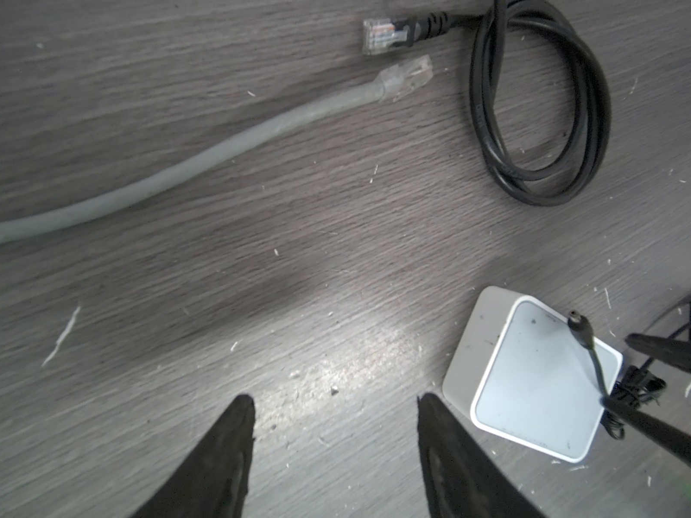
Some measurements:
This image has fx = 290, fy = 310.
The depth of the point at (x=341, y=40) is 12.8 cm.
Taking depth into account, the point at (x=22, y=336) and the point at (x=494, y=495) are 15.2 cm apart.
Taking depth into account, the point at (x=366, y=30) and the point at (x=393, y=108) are 3.3 cm apart.
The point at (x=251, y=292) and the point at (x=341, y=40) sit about 11.3 cm from each other.
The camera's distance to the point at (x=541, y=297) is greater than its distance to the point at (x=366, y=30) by 7.0 cm.
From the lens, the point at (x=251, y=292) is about 12.7 cm away.
